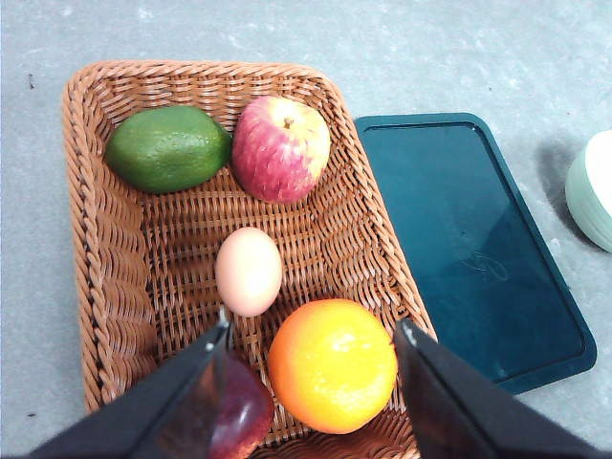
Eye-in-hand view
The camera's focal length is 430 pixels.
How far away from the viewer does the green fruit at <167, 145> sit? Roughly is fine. About 0.29 m
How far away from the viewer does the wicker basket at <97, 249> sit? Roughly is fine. About 0.24 m
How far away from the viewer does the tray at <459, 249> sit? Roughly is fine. About 0.39 m
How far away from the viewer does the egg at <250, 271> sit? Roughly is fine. About 0.28 m
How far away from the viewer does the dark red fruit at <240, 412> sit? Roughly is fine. About 0.22 m
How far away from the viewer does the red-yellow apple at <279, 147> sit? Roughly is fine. About 0.29 m
